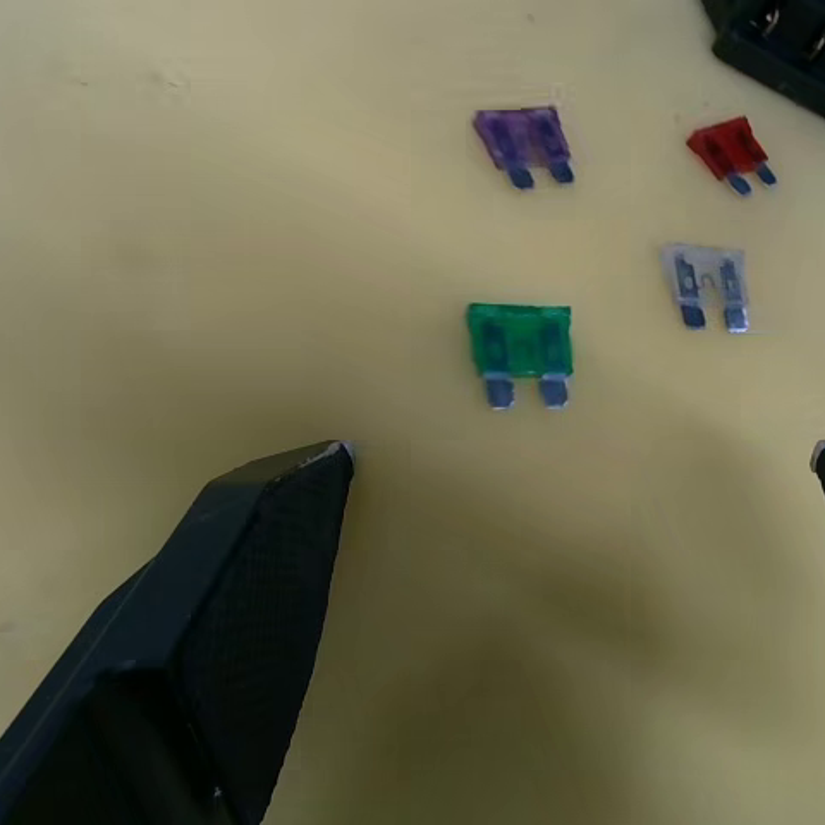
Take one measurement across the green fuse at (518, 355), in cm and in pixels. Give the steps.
True span ≈ 1.8 cm
Endpoints: (471, 355), (573, 355)
Span in the image = 573 - 471 = 102 px
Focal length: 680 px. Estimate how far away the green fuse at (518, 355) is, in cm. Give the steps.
Depth = focal length · true span / span in the image = 680 · 1.8 / 102 = 12.0 cm
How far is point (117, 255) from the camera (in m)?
0.112
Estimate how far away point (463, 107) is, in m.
0.148
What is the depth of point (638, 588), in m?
0.108
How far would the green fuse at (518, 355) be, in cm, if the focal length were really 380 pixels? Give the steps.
Depth = focal length · true span / span in the image = 380 · 1.8 / 102 = 6.7 cm
